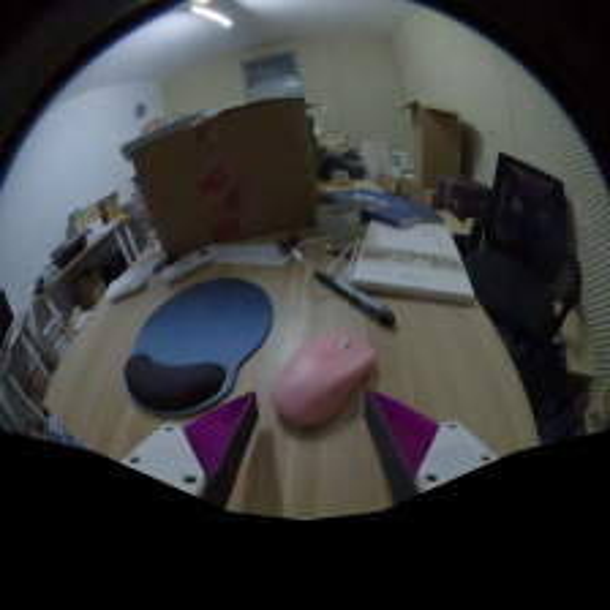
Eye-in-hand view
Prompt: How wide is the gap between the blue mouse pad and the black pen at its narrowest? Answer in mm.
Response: ~76 millimetres

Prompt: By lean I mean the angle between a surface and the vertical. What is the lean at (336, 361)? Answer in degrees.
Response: ~75 deg

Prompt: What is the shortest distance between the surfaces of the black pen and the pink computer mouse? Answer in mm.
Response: ~52 millimetres

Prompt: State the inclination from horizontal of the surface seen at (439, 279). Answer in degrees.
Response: ~1 deg

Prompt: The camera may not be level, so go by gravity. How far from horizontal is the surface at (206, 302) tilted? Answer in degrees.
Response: ~0 deg

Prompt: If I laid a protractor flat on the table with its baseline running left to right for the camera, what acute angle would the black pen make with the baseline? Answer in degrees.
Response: ~56 deg

